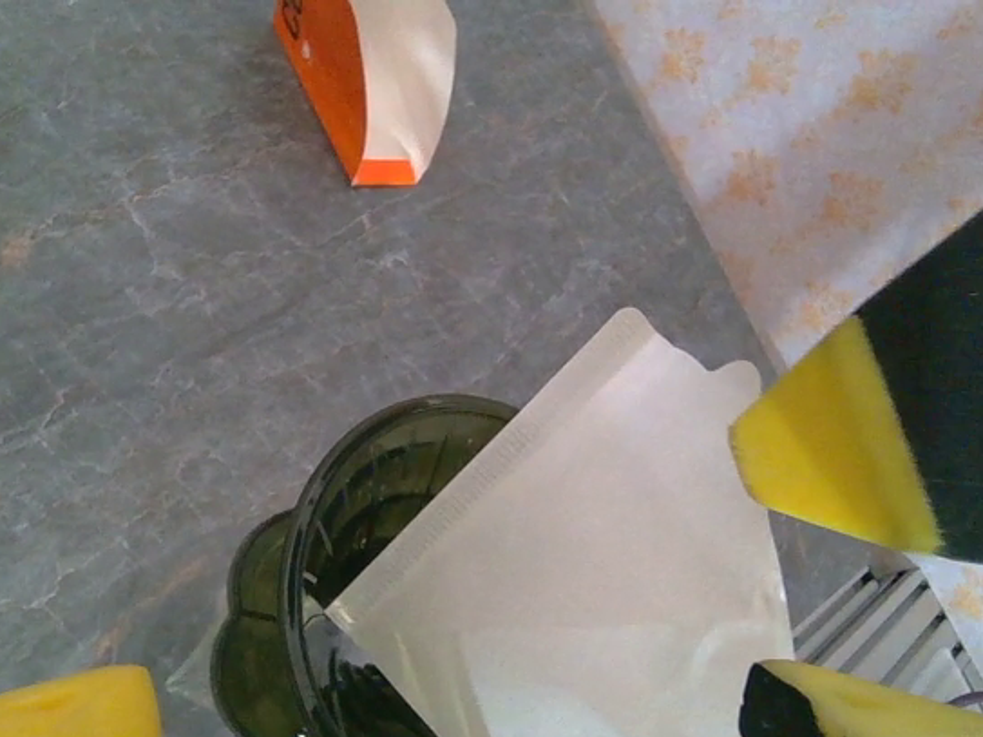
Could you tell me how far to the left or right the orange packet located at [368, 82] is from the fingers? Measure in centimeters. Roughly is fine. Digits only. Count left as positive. 5
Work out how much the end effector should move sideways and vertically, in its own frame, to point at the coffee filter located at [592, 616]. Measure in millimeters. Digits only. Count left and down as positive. -35, 41
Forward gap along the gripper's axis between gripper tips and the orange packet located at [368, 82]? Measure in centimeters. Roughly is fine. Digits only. 37
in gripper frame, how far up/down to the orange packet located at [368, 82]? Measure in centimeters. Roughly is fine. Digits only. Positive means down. -8
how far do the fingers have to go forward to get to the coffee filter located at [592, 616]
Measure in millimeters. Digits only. 66
